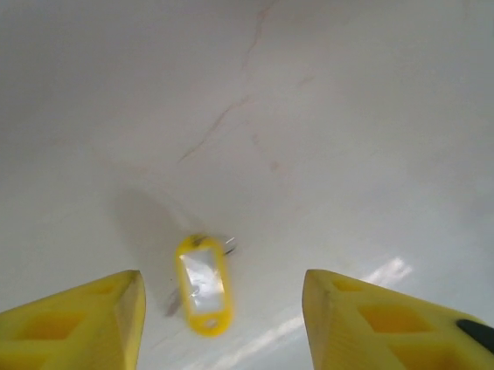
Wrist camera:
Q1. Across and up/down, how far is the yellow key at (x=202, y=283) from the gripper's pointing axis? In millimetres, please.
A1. Left by 9 mm, down by 49 mm

